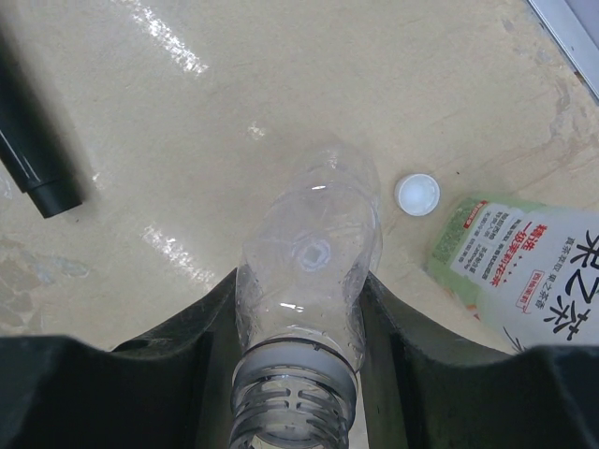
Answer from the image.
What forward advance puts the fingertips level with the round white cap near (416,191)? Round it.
~4 in
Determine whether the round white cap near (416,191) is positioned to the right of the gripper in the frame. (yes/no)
yes
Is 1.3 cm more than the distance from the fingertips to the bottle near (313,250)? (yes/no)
no
